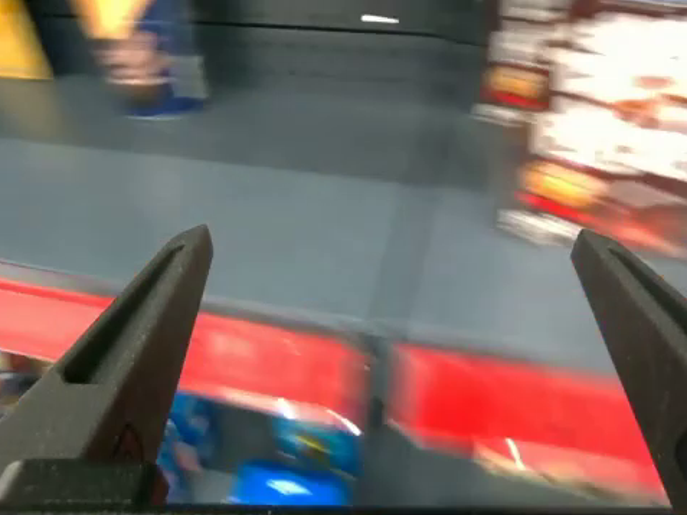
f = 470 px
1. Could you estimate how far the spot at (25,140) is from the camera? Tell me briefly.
The estimated depth of the spot at (25,140) from the camera is 40.2 centimeters.
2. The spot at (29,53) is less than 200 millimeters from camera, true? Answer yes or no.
No.
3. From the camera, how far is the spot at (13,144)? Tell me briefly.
Relative to the camera, the spot at (13,144) sits at a depth of 39.6 centimeters.
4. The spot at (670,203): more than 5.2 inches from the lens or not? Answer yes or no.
Yes.
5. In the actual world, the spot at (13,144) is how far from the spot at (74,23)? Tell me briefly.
Taking depth into account, the spot at (13,144) and the spot at (74,23) are 17.8 centimeters apart.
